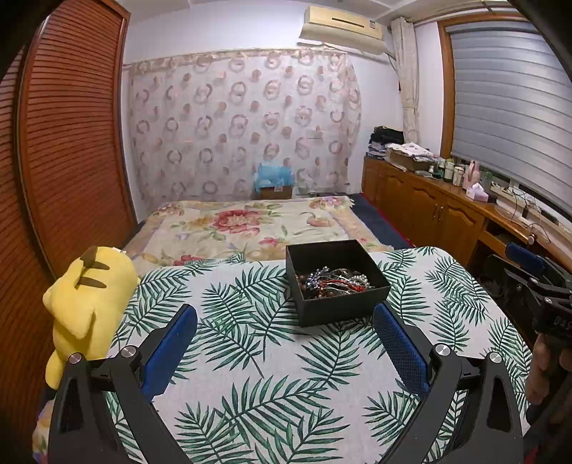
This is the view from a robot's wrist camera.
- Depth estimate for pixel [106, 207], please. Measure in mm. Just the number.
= 823
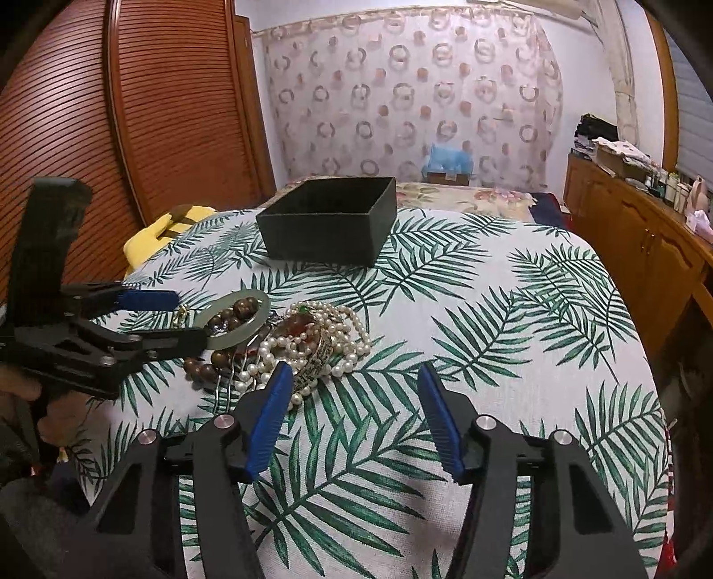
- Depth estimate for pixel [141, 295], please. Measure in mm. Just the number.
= 179
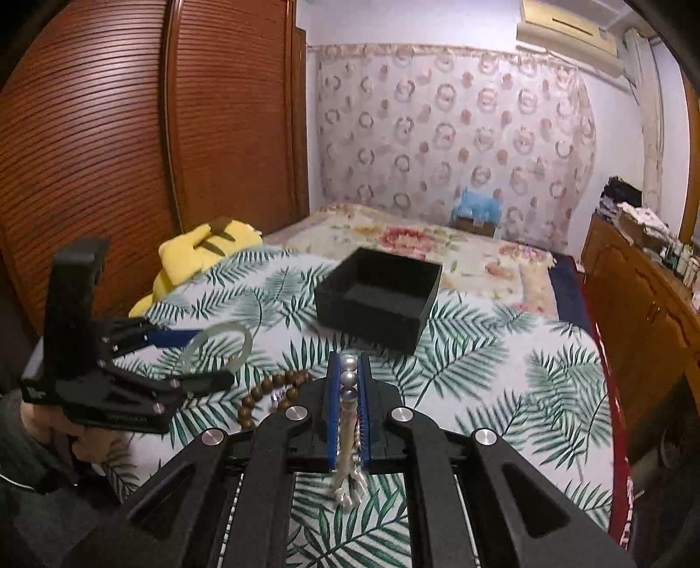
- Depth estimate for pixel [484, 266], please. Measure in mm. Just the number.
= 1071
